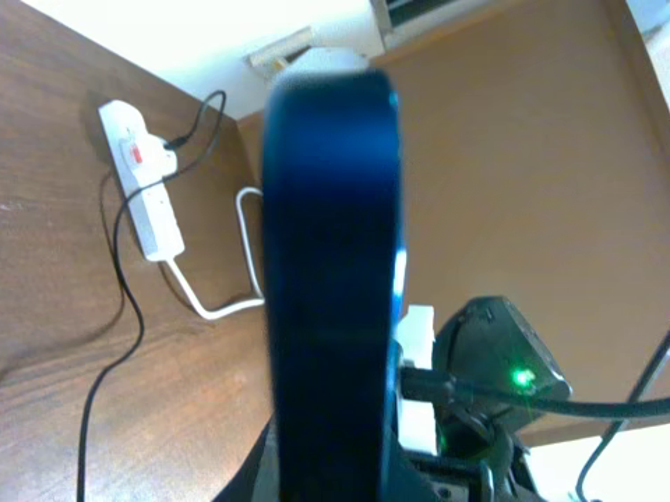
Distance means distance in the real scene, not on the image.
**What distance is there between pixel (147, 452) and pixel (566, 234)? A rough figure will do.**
769 millimetres.

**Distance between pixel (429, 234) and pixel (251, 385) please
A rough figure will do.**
450 millimetres.

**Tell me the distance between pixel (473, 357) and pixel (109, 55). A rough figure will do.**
630 millimetres.

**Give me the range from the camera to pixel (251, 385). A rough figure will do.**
699 millimetres.

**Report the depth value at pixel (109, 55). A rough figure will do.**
622 millimetres.

